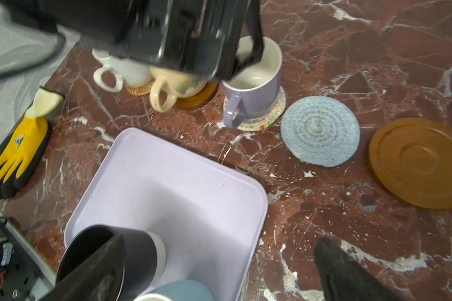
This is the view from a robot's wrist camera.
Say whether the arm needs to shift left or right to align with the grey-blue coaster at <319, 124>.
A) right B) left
A
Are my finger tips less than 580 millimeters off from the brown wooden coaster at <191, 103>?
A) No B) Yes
B
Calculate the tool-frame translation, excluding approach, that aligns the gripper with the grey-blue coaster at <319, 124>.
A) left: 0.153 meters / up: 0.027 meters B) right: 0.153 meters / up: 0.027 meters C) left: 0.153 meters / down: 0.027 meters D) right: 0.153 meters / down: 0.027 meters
D
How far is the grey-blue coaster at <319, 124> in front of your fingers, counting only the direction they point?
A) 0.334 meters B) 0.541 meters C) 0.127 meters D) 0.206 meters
D
